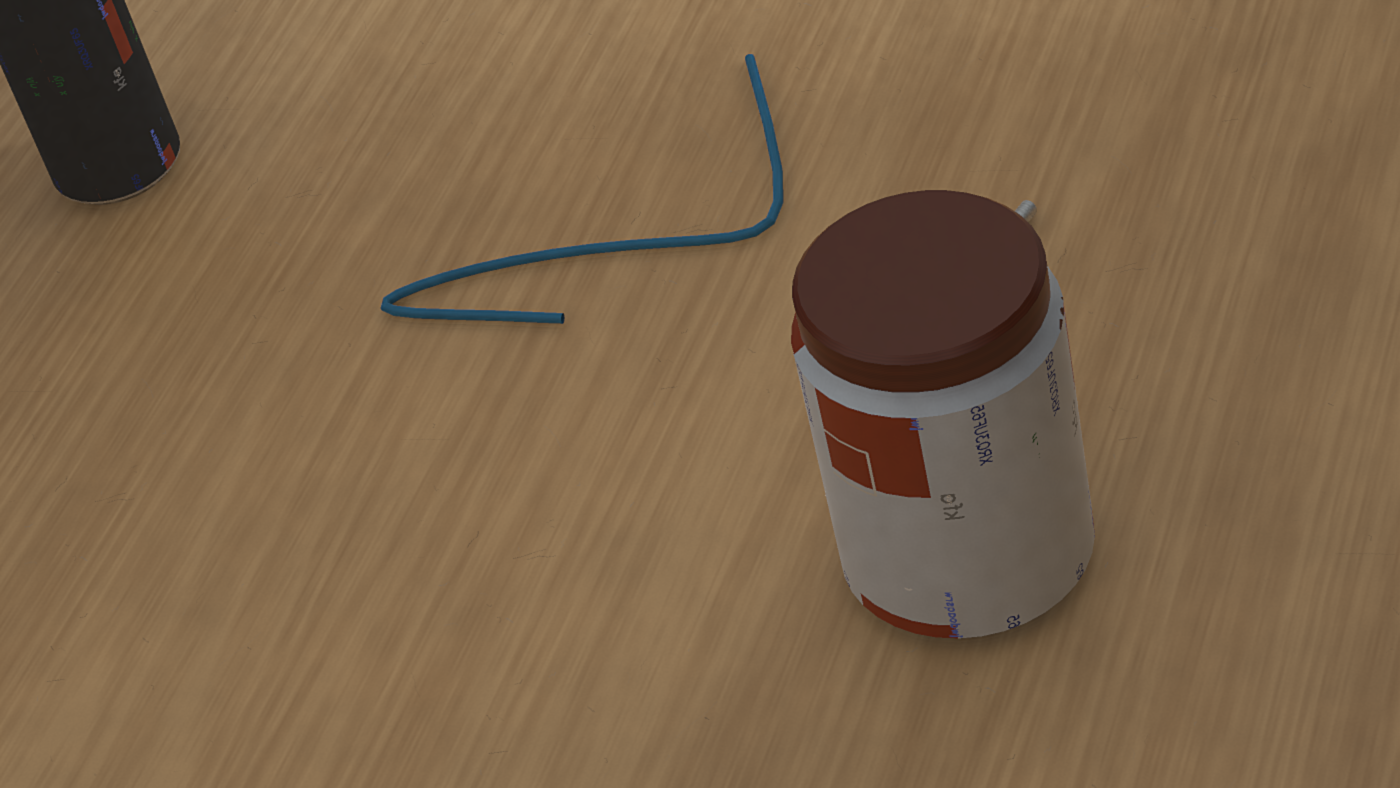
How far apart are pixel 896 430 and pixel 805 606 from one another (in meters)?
0.110

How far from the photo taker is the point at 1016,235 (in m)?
0.855

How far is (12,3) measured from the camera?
1.080m

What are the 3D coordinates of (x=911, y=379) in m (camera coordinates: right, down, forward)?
(0.060, -0.004, 0.832)

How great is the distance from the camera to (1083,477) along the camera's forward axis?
89.9 cm

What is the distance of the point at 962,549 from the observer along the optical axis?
34.49 inches

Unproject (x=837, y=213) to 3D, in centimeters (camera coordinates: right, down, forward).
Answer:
(5.0, -6.6, 106.7)

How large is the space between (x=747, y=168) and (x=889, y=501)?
25.9 centimetres

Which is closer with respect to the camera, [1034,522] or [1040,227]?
[1034,522]

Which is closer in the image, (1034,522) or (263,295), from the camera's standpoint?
(1034,522)

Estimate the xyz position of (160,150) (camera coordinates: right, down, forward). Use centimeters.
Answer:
(-21.2, -9.6, 114.7)

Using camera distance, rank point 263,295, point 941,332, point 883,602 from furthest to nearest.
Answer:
point 263,295
point 883,602
point 941,332

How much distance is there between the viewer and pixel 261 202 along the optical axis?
3.726 ft

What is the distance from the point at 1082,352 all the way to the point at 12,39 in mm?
418

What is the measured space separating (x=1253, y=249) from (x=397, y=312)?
0.309m

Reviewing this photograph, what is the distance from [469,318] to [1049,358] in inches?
11.14

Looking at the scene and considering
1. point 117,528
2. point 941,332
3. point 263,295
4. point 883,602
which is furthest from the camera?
point 263,295

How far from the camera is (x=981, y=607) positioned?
895mm

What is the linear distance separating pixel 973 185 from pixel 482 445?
0.205 m

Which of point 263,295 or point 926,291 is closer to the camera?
point 926,291

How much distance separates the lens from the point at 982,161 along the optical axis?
3.520 feet

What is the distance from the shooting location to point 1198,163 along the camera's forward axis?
105.0 centimetres

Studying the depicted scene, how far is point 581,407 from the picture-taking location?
101.9cm
